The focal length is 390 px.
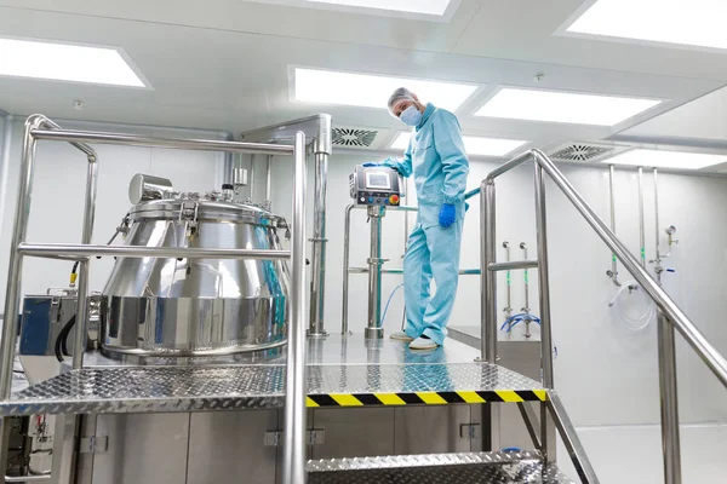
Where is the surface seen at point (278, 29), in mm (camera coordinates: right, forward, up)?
(-428, 1951, 1064)

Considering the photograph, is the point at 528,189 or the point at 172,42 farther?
the point at 528,189

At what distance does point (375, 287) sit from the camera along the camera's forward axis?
2.62 metres

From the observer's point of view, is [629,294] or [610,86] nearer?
[610,86]

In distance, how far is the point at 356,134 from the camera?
3260 millimetres

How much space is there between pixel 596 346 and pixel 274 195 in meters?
3.26

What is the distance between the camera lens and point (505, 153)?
361cm

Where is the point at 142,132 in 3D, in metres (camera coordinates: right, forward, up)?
(-1.81, 3.20, 0.90)

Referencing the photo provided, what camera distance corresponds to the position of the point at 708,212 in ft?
13.0

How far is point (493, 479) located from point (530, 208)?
9.53ft

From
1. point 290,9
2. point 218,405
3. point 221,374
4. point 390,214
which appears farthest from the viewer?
point 390,214

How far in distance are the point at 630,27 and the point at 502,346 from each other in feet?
5.64

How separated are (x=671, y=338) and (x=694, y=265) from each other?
3.83 meters

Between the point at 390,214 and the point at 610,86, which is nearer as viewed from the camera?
the point at 610,86

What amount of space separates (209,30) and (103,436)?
1845 mm

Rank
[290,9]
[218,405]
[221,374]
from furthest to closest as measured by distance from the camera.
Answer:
[290,9] → [221,374] → [218,405]

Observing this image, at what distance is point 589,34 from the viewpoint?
195cm

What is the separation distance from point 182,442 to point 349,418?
22.7 inches

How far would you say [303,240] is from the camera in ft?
3.22

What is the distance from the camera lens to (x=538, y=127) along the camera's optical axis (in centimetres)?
304

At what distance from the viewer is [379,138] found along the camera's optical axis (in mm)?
3320

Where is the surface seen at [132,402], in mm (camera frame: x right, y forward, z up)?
(-659, 1112, -458)

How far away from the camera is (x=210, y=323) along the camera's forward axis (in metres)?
1.58
